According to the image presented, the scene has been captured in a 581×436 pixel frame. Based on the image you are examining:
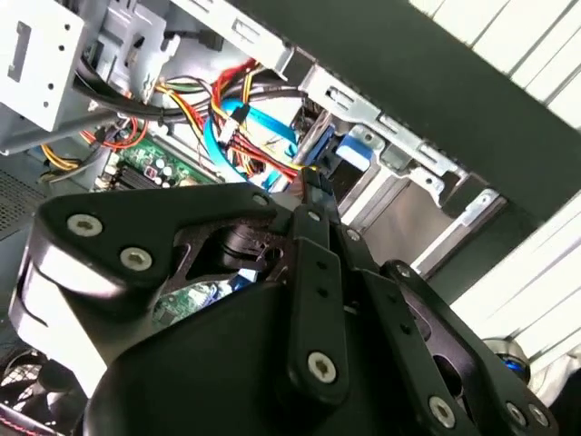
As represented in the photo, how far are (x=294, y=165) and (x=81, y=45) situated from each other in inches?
4.50

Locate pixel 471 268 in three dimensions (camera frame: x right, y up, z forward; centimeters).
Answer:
(8.6, -2.4, 16.8)

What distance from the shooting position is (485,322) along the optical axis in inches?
15.10

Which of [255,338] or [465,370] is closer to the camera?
[255,338]

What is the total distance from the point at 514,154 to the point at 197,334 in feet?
0.463

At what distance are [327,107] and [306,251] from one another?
0.258 ft

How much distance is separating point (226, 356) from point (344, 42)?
12.0cm

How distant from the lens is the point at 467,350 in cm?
9.7

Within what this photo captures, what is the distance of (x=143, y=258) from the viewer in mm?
72

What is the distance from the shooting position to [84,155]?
0.357m

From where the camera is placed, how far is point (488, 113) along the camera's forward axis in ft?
0.458

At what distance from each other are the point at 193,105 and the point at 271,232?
0.200 metres

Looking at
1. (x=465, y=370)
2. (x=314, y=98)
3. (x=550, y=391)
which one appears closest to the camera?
(x=465, y=370)

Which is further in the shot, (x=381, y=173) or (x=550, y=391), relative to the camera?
(x=550, y=391)

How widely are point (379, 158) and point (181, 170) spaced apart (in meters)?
0.223

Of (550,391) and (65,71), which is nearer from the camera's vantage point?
(65,71)

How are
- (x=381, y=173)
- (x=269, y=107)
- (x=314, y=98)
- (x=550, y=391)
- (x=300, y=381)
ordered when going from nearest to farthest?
(x=300, y=381) → (x=314, y=98) → (x=381, y=173) → (x=269, y=107) → (x=550, y=391)

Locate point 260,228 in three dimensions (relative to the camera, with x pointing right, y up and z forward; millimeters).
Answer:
(-9, -4, 113)

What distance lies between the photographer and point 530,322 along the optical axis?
37.4 cm

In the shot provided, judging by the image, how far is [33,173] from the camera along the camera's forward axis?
35.3 centimetres

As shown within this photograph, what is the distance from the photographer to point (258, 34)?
5.68 inches

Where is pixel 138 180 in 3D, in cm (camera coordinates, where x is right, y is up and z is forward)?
(-14.5, 3.5, 34.5)

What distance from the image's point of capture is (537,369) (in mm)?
400
